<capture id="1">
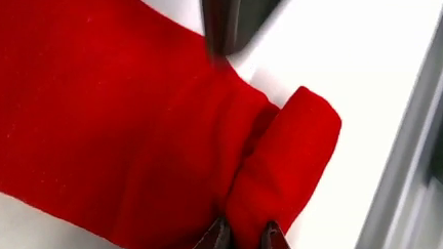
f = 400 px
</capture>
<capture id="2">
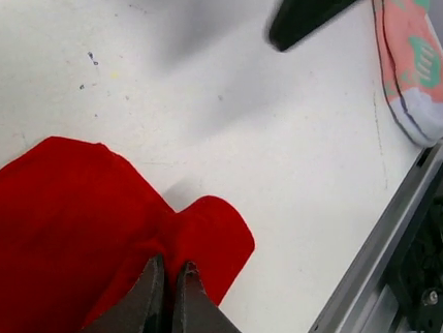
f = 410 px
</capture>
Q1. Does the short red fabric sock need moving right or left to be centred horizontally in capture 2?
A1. right

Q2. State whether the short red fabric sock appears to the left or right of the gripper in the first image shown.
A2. left

